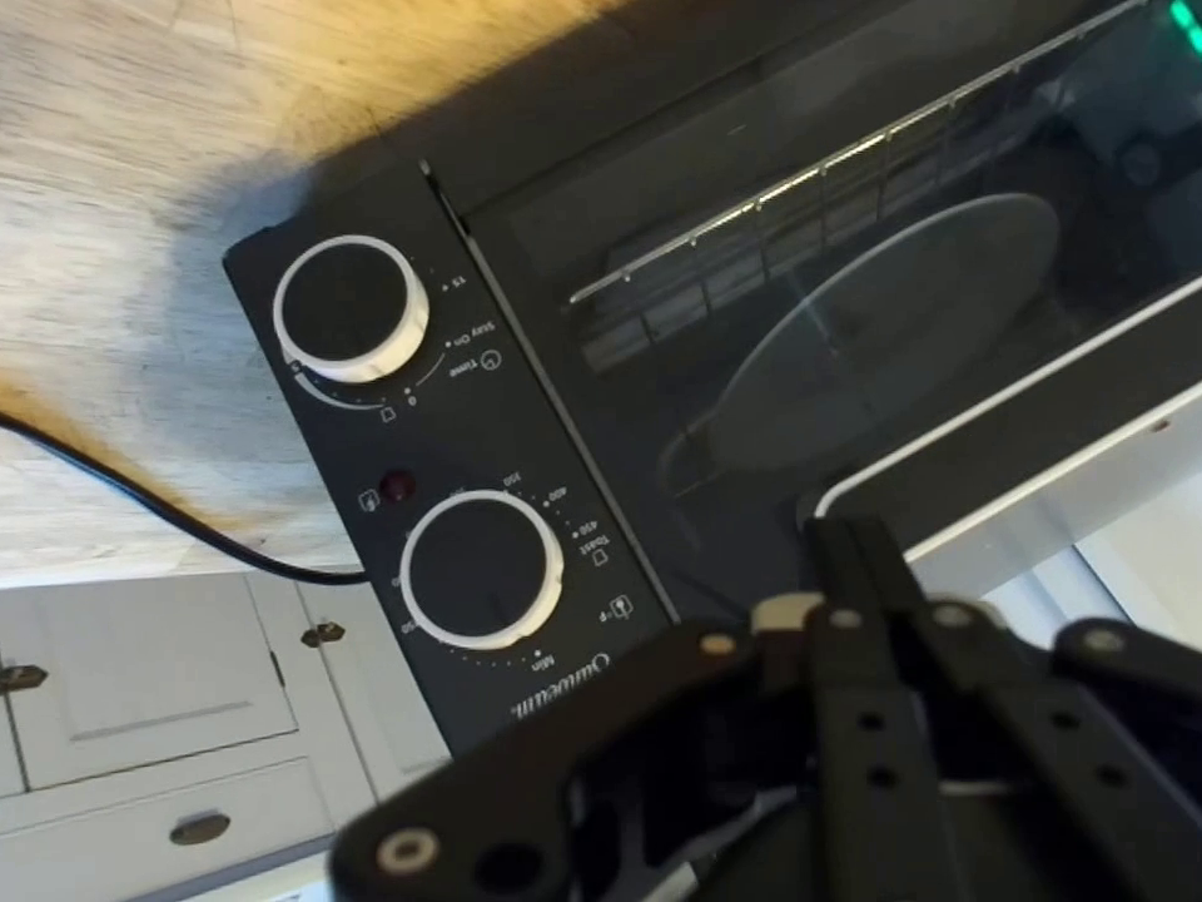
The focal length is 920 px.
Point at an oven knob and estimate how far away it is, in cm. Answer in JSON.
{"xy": [483, 559], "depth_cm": 25.0}
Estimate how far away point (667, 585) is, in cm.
24.8
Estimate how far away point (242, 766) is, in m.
1.257
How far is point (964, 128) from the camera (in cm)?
31.1
